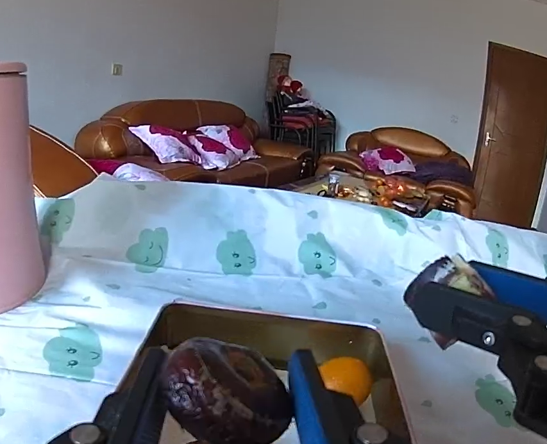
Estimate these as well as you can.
1. What's the distance to the brown door at 514,138 from the camera position?
373.0 centimetres.
2. i need the depth for the pink tin tray at 272,320
25.8 centimetres.
3. The dark wrinkled fruit at 224,394 or the white tablecloth at 240,234, which one's closer?
The dark wrinkled fruit.
